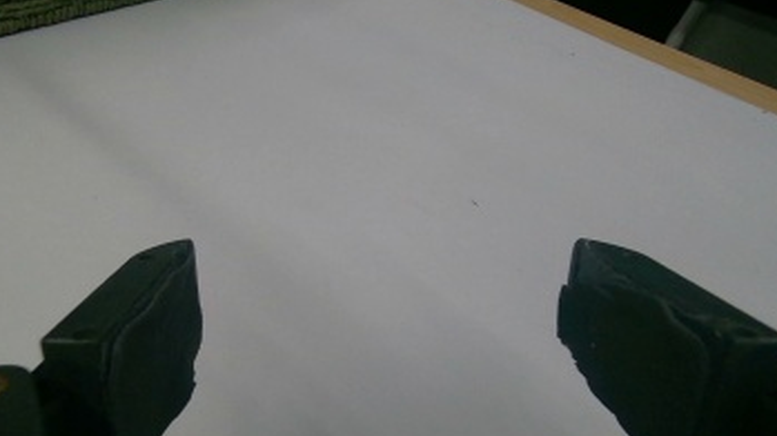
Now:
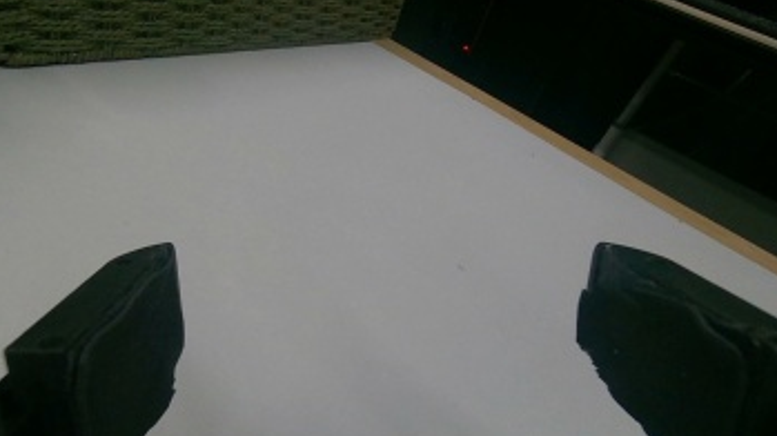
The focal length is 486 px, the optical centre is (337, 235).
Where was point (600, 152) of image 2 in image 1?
[677, 37]
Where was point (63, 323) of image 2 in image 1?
on the gripper
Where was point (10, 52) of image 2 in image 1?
out of view
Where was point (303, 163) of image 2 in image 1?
[294, 102]
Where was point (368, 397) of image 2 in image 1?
[355, 363]
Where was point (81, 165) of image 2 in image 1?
[50, 138]
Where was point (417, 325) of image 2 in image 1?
[418, 275]
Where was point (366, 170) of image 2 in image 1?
[367, 99]
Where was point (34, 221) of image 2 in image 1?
[0, 205]
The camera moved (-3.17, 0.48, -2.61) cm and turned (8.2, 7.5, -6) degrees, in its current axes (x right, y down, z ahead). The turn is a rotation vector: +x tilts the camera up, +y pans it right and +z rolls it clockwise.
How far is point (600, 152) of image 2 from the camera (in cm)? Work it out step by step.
Same point in image 1: (677, 37)
Lens distortion: small
Corrected for the turn = (677, 37) rotated by (-8.2, -7.5, 6) degrees = (592, 155)
Disparity in x = 592 - 600 = -8 px, too small to triangulate
Depth by eye ~ 154.6 cm
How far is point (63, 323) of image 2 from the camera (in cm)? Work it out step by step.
Same point in image 1: it moves with the camera, so can't triangulate
Depth by eye ~ 6.5 cm
